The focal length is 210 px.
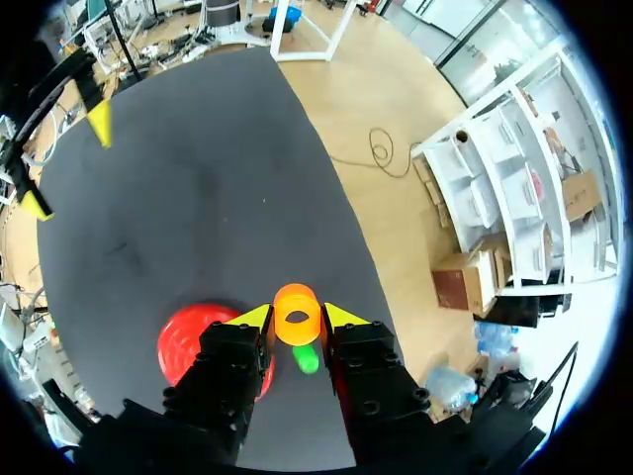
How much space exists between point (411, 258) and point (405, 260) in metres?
0.061

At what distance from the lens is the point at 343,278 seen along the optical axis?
293mm

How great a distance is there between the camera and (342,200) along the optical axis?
0.309 m

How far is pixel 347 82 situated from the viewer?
1323 mm

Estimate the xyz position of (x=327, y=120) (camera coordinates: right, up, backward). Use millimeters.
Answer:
(150, 724, -1224)

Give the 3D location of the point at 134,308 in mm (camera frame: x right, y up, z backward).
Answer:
(-260, -117, -223)

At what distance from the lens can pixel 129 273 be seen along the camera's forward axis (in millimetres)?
229

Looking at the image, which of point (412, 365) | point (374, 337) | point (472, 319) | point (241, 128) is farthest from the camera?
point (472, 319)

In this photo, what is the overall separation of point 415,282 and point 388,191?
0.620 m

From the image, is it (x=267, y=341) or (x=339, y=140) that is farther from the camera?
(x=339, y=140)

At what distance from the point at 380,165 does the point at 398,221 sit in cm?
37.6

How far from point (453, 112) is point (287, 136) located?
2397 mm

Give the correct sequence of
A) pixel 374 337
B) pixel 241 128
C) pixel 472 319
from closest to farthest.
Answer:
1. pixel 374 337
2. pixel 241 128
3. pixel 472 319

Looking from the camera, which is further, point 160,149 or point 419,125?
point 419,125

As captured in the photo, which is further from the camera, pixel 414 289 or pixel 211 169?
pixel 414 289

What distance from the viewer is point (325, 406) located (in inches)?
10.20

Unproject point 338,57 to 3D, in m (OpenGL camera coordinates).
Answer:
(0.301, 1.540, -1.366)

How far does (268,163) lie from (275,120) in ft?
0.275

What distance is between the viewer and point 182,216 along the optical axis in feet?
0.852

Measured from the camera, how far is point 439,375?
3.434ft

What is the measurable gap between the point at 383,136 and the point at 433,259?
36.90 inches

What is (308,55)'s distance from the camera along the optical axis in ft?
4.086

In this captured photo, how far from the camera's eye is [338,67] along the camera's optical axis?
52.61 inches
